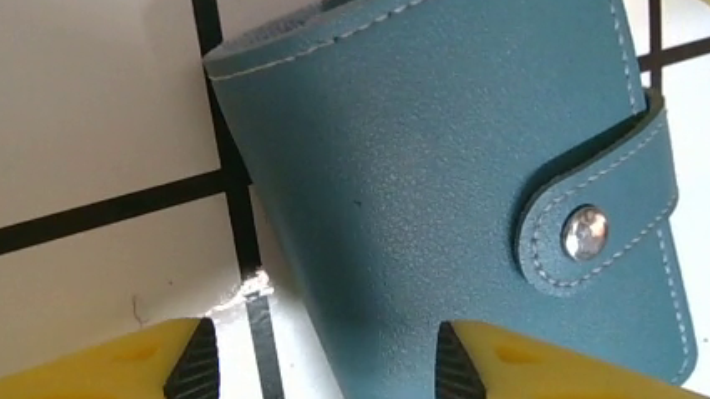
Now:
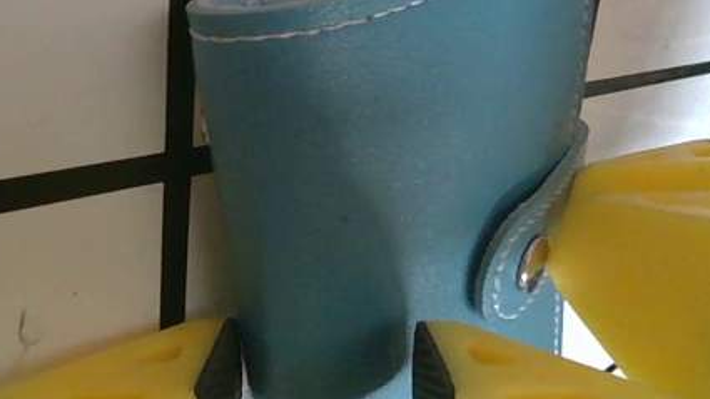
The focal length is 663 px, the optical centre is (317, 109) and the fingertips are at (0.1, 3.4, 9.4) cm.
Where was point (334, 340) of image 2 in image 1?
[376, 306]
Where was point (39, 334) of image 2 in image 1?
[148, 314]
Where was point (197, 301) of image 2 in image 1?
[274, 282]
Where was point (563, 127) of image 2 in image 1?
[615, 99]
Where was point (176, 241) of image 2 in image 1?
[246, 236]
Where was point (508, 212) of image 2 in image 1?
[540, 185]
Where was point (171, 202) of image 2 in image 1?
[235, 207]
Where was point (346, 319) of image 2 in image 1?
[382, 288]
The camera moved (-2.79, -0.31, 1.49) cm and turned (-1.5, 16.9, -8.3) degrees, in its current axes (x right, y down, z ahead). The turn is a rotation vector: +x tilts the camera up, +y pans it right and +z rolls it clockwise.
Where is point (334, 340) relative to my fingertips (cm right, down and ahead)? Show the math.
Match in image 1: (376, 306)
Lens distortion: small
Corrected for the turn = (376, 306) rotated by (1.5, -16.9, 8.3) degrees = (151, 284)
Parallax in x = 151 - 334 = -183 px
Pixels from centre = 151 - 317 = -166 px
Depth = (focal length * move right - pixels from centre * move ahead) / parallax = (663 * (-2.79) - (-166) * 1.49) / (-183) = (-1849.77 - (-247.34)) / (-183) = -1602.43 / (-183) = 8.8 cm
Right of the camera = (x - centre x) * depth / focal length = (334 - 317) * 8.8 / 663 = 0.2 cm
Down from the camera = (y - centre y) * depth / focal length = (340 - 109) * 8.8 / 663 = 3.1 cm
From the fingertips = (right, down, depth) - fingertips = (0.2, 3.1, 8.8) - (0.1, 3.4, 9.4) = (0.1, -0.3, -0.6) cm
Would the fingertips close on that exact spot? yes
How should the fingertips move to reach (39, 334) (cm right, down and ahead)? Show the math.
Match in image 1: (148, 314)
Lens distortion: small
Corrected for the turn = (148, 314) rotated by (1.5, -16.9, 8.3) degrees = (-114, 277)
Parallax in x = -114 - 39 = -153 px
Pixels from centre = -114 - 317 = -431 px
Depth = (focal length * move right - pixels from centre * move ahead) / parallax = (663 * (-2.79) - (-431) * 1.49) / (-153) = (-1849.77 - (-642.19)) / (-153) = -1207.58 / (-153) = 7.9 cm
Right of the camera = (x - centre x) * depth / focal length = (39 - 317) * 7.9 / 663 = -3.3 cm
Down from the camera = (y - centre y) * depth / focal length = (334 - 109) * 7.9 / 663 = 2.7 cm
From the fingertips = (right, down, depth) - fingertips = (-3.3, 2.7, 7.9) - (0.1, 3.4, 9.4) = (-3.4, -0.7, -1.5) cm
Would the fingertips close on that exact spot? maybe
